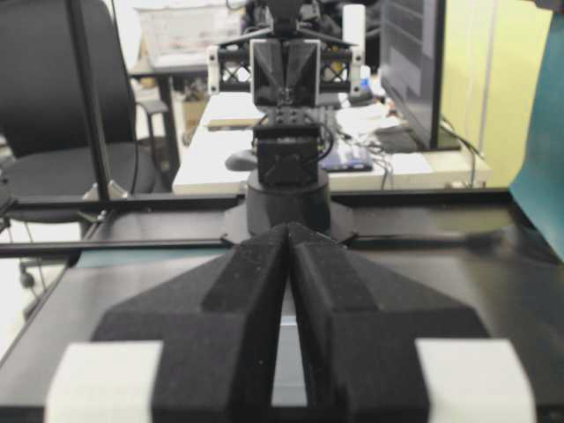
- Tell me if the point at <285, 244> is nearer to the camera than 6cm. (yes/no)
- no
- Please tell me the depth of the point at <16, 272> as seen from the camera. (Unit: cm)
- 211.0cm
- is the point at <319, 186> nearer to camera compared to the point at <191, 386>
(yes/no)
- no
